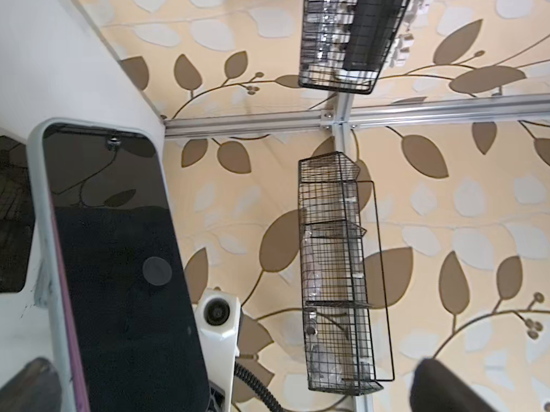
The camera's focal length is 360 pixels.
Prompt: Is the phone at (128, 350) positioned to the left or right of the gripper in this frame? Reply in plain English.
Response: The answer is left.

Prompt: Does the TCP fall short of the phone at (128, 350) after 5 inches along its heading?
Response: no

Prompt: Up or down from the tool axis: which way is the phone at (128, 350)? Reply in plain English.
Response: You'd move down.

